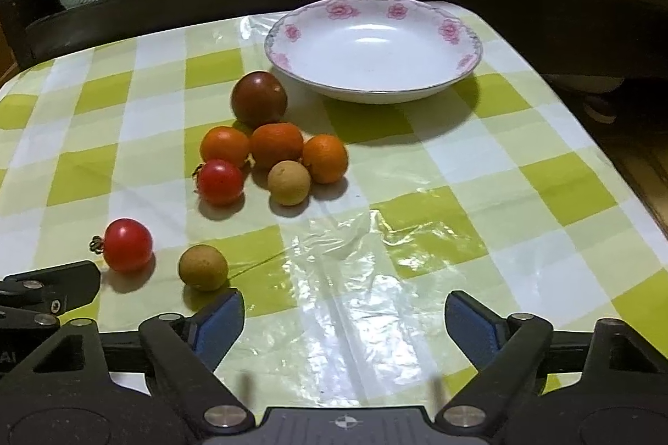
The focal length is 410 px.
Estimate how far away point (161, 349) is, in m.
0.073
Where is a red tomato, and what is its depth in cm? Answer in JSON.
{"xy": [220, 182], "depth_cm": 23.4}
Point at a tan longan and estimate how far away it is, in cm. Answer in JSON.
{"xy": [203, 267], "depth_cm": 19.4}
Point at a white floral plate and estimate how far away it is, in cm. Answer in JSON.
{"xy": [373, 53], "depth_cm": 35.6}
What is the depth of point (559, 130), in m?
0.294
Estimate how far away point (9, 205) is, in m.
0.230
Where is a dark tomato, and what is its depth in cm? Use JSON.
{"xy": [259, 98], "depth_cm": 27.4}
